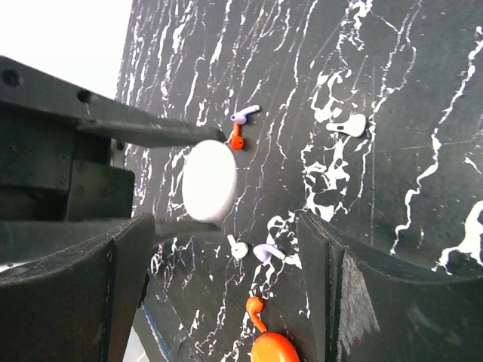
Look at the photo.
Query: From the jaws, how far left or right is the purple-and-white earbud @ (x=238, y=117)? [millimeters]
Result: About 8 mm to the right, I think.
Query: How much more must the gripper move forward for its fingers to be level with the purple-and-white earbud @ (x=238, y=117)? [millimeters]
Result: That'd be 170 mm.
